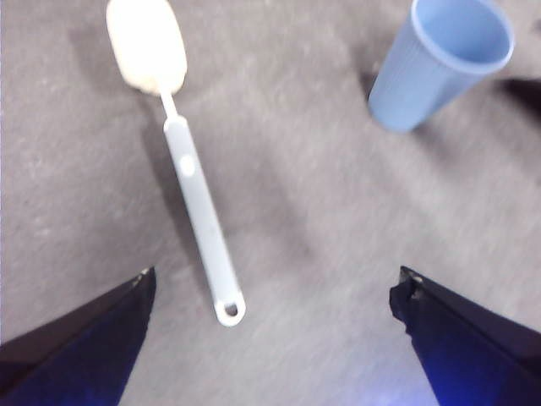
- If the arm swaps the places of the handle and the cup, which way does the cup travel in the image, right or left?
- Left.
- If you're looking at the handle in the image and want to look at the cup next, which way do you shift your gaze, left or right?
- Right.
